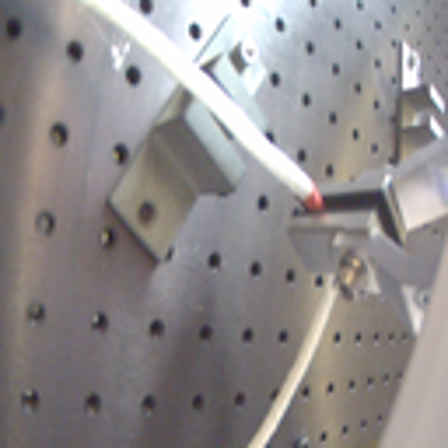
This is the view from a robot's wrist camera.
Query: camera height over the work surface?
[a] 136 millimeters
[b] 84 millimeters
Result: a
